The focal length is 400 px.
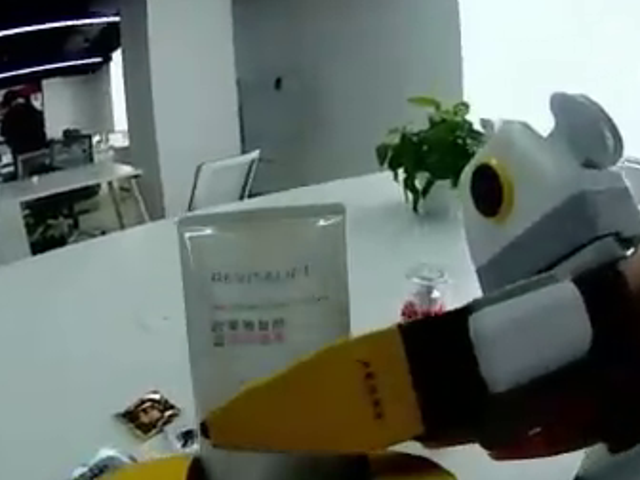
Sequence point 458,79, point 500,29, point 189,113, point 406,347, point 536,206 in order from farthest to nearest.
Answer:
point 189,113 > point 458,79 > point 500,29 > point 536,206 > point 406,347

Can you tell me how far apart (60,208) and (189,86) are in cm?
168.2

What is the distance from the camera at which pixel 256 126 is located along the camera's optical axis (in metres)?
3.955

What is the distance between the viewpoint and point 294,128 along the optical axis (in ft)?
11.823

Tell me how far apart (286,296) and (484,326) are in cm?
5.1

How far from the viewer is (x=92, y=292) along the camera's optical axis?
2.284ft

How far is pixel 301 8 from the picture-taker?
10.422ft

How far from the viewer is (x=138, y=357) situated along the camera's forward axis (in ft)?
1.667

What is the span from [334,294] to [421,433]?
4.2 centimetres

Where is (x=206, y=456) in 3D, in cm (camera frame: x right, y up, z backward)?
(-2.9, -5.9, -9.4)

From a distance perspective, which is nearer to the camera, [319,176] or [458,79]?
[458,79]

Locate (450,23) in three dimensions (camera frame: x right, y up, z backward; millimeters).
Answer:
(926, 1466, -2351)

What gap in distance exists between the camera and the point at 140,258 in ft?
2.861

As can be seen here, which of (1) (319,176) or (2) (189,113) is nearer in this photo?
(2) (189,113)

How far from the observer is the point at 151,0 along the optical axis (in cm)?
235.6

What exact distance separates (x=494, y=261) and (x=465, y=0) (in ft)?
9.270

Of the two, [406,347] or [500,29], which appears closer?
[406,347]

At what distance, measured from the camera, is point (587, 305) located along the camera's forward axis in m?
0.094

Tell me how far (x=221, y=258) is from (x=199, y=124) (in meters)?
3.084

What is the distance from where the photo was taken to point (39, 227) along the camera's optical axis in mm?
3150

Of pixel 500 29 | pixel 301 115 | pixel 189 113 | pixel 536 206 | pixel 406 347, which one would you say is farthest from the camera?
pixel 301 115

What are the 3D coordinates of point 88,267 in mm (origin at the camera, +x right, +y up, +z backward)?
(-535, -58, -820)

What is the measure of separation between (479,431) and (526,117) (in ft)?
8.652
